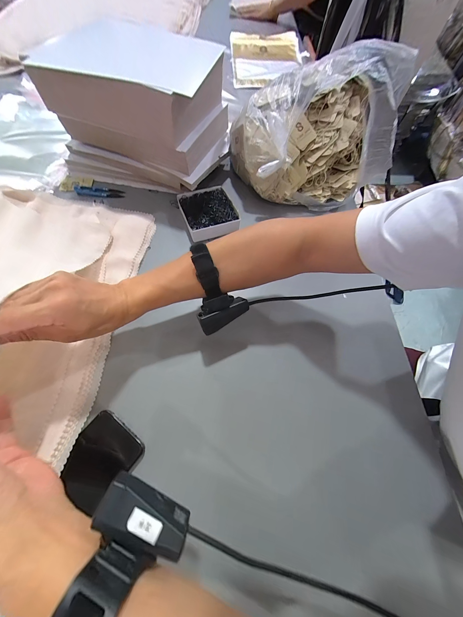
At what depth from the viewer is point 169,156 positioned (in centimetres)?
41.0

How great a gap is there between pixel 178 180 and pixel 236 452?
47.6 cm

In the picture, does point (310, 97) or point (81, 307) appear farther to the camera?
point (310, 97)

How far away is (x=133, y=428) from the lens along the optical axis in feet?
0.955

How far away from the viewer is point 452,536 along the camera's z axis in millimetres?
258

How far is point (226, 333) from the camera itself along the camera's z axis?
1.150 feet

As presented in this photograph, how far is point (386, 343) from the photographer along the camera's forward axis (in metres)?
0.364

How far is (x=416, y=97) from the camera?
129.8cm

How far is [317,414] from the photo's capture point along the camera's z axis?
30.5cm

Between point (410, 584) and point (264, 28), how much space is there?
68.99 inches

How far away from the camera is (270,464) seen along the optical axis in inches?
11.15

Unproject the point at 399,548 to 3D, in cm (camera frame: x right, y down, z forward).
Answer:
(18.9, 27.0, 25.1)

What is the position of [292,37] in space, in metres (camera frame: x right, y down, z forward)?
(0.228, -1.019, 0.841)

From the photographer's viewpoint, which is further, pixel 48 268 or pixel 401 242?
pixel 48 268

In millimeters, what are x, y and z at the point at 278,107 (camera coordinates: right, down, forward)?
(88, -377, 419)

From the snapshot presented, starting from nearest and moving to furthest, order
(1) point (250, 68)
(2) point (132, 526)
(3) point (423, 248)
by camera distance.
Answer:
1. (2) point (132, 526)
2. (3) point (423, 248)
3. (1) point (250, 68)

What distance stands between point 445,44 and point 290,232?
86.36 inches

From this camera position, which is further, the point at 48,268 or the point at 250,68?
the point at 250,68

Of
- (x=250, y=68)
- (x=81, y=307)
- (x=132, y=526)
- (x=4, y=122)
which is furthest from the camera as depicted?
(x=250, y=68)

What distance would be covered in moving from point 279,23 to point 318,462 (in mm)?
1652

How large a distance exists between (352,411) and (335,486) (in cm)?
9.3

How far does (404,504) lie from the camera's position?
271 millimetres

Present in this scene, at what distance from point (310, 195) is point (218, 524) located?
0.549 metres
